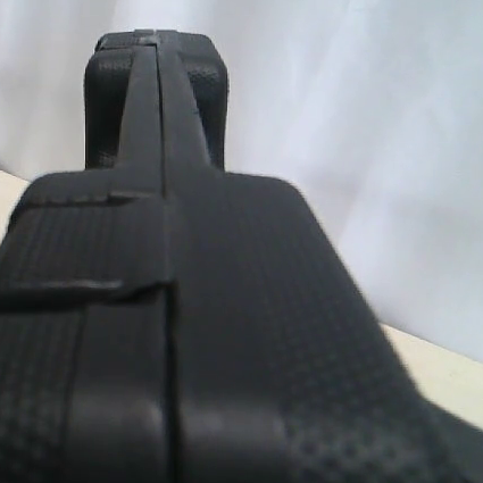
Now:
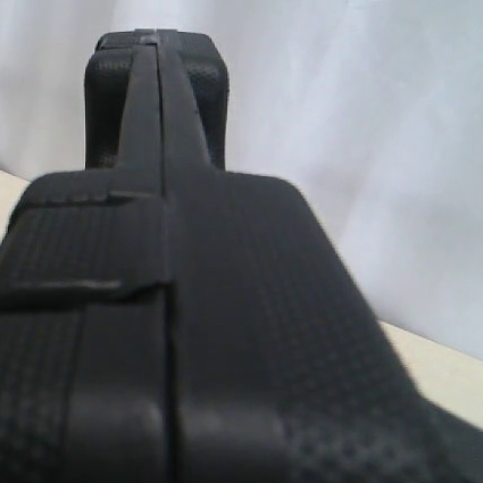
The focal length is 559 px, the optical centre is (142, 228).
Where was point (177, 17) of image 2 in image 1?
[178, 18]
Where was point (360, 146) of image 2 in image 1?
[360, 147]
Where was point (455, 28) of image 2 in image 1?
[455, 31]
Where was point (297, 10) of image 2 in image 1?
[297, 12]
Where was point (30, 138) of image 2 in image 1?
[29, 137]
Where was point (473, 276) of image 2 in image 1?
[472, 278]
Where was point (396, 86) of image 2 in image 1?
[396, 88]
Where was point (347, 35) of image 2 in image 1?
[347, 37]
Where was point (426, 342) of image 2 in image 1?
[425, 344]
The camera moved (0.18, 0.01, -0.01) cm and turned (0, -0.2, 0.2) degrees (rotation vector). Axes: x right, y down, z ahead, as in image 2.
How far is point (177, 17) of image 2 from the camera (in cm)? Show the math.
Same point in image 1: (178, 18)
Lens distortion: small
Without the rotation = (178, 18) rotated by (0, 0.2, -0.2) degrees = (179, 18)
Disparity in x = 179 - 177 = 2 px, too small to triangulate
Estimated depth ≈ 49.6 cm
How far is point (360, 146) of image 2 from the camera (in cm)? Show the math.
Same point in image 1: (360, 147)
Lens distortion: small
Without the rotation = (360, 147) rotated by (0, 0.2, -0.2) degrees = (362, 146)
Disparity in x = 362 - 360 = 2 px, too small to triangulate
Estimated depth ≈ 47.4 cm
